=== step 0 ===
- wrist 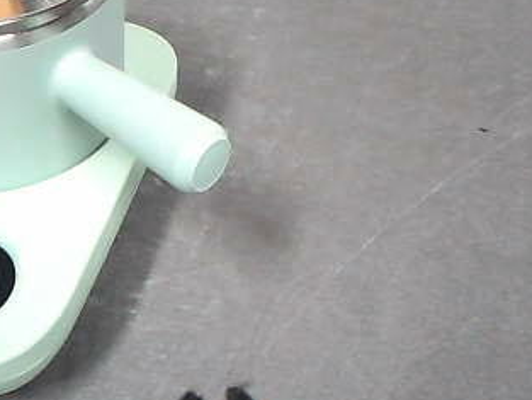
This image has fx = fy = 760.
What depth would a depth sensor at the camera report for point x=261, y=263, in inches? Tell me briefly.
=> Roughly 16.7 in from the viewpoint.
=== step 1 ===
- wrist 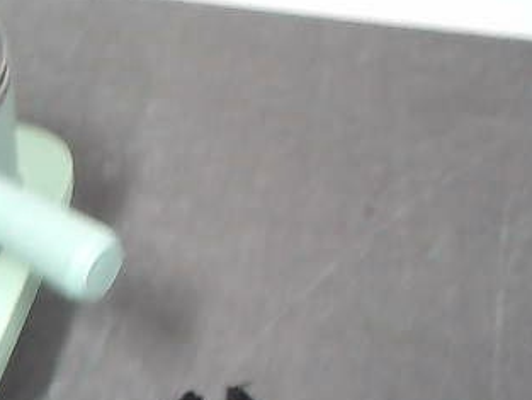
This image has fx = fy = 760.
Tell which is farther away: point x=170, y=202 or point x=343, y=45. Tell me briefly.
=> point x=343, y=45
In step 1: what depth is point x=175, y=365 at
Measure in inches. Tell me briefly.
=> Close to 16.6 in.
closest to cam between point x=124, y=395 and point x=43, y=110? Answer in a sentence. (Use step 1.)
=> Point x=124, y=395 sits closer.
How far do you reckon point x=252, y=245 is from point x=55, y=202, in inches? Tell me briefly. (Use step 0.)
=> About 4.7 in apart.
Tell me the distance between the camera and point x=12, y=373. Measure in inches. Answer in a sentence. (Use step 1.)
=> I'd estimate 15.8 in.
